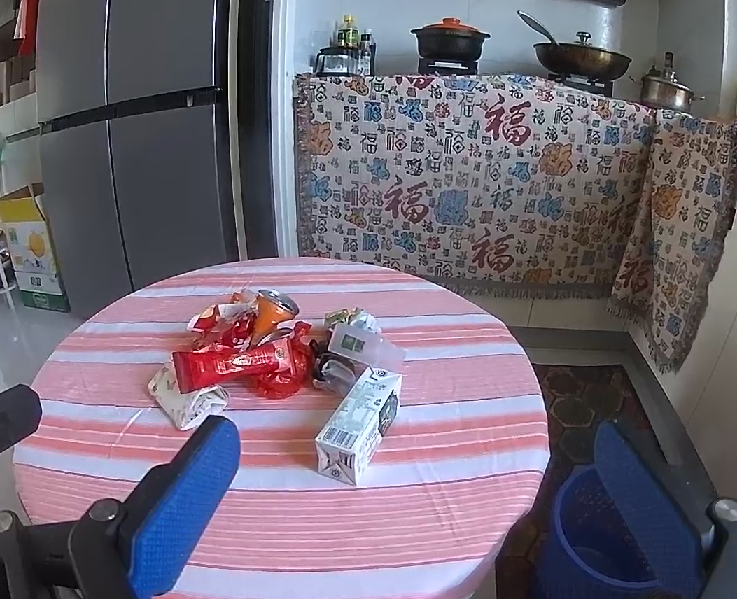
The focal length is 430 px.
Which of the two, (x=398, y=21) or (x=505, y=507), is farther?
(x=398, y=21)

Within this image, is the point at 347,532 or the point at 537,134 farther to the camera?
the point at 537,134

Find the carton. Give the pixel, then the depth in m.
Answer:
(359, 426), 0.376 m

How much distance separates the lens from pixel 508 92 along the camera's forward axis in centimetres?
96.4

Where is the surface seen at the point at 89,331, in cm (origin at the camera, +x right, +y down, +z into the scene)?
(-43.4, 5.1, 56.3)

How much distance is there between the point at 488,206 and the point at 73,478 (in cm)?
109.6

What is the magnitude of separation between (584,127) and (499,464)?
0.958 meters

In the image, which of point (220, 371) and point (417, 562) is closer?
point (417, 562)

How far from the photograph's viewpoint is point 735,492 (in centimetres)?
58.7

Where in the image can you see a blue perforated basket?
[592,562]

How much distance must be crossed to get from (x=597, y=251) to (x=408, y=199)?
0.580 metres

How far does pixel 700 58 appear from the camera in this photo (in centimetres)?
96.1

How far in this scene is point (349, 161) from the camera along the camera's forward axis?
1.128 meters

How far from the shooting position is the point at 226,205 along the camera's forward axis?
122.0cm

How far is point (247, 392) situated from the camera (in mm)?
484

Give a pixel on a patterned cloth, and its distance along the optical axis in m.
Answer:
[480,185], 1.097 m

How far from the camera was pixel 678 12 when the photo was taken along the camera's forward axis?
3.370ft

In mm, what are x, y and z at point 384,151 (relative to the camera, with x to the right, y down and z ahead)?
(38, -392, 1097)

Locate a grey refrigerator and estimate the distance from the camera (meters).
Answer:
[144, 73], 1.043 meters

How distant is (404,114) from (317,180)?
0.304 meters

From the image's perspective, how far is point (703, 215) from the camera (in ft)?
2.542
